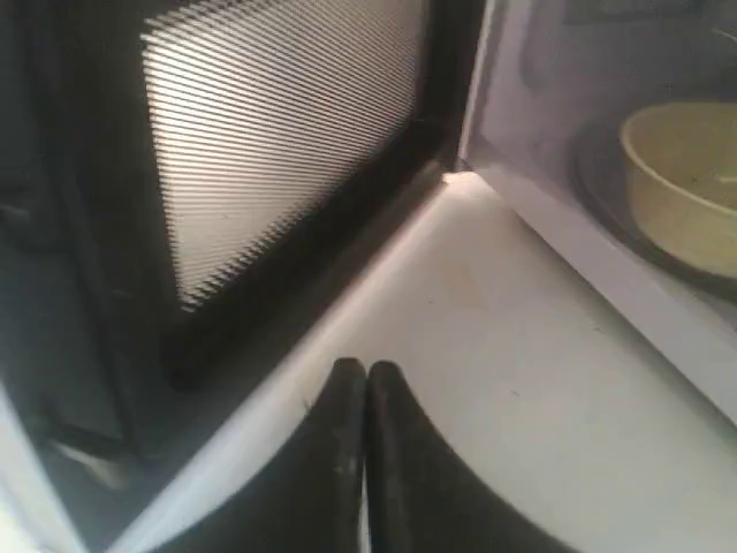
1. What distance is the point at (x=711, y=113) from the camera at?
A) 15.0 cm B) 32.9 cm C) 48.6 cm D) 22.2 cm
B
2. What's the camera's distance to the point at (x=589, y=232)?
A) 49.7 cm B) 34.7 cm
B
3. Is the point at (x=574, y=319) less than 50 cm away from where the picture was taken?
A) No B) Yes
B
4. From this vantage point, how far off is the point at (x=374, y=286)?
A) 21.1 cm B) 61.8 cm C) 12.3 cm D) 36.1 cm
D
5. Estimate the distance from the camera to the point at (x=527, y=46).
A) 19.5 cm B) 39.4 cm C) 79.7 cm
B
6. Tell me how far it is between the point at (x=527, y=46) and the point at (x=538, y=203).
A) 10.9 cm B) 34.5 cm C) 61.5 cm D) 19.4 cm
A
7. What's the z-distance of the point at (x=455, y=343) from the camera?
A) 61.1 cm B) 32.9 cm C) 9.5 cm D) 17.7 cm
B
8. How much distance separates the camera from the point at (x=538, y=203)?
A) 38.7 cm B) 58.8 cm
A
